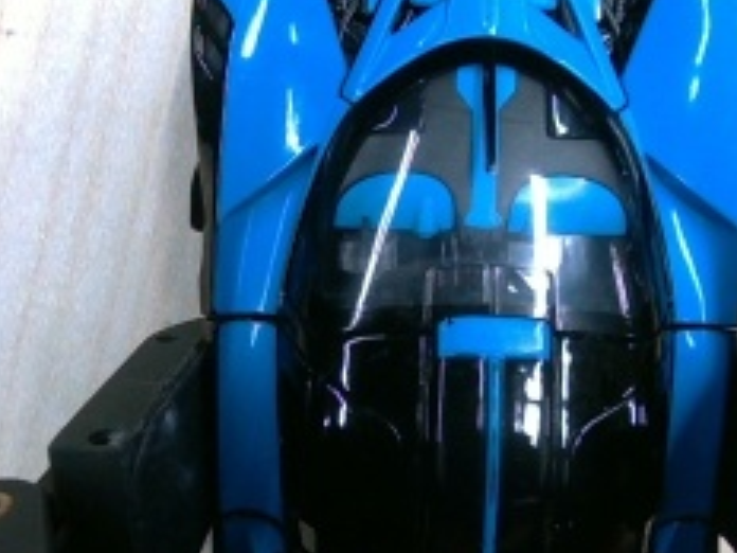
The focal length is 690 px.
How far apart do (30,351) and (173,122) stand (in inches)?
1.64

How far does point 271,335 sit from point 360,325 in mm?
10

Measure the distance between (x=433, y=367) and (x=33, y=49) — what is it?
78 millimetres

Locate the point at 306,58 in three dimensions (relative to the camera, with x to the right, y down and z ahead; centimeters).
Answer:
(-0.7, -2.4, 7.7)

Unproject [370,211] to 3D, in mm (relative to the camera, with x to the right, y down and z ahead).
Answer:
(0, -7, 75)

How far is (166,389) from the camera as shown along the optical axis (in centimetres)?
6.9

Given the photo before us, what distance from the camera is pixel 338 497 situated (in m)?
0.073

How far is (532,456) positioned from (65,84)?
85mm

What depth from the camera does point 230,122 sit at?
0.254 ft

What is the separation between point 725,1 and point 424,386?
5.2 centimetres

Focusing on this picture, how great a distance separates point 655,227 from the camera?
74 mm

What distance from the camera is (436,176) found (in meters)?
0.075

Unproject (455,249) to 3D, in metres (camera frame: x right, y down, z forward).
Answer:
(0.009, -0.003, 0.073)

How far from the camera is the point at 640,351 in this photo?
2.87 inches

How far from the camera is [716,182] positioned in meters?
0.073

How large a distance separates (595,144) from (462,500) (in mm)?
40

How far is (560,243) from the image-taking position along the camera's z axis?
7.3 cm

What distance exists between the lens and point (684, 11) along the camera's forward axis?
7.4cm
